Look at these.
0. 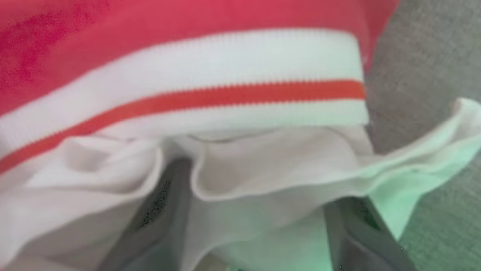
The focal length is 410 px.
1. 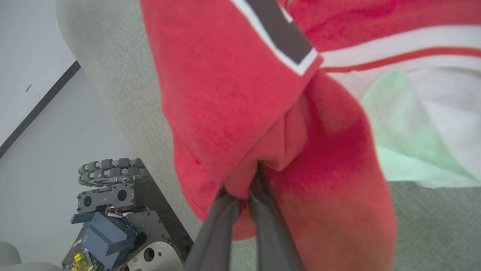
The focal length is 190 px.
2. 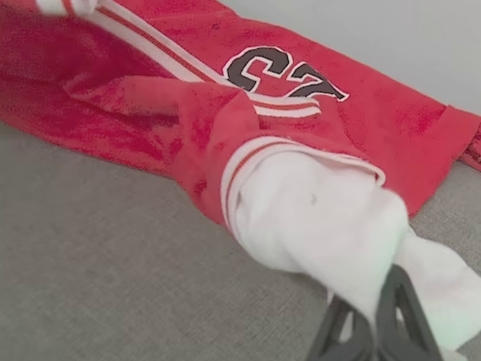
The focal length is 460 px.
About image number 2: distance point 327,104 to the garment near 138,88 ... 5 inches.
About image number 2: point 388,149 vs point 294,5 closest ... Point 388,149.
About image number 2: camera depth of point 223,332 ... 9 inches.
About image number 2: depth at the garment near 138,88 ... 11 inches.
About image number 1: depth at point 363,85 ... 5 inches.
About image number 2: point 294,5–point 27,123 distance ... 13 inches.
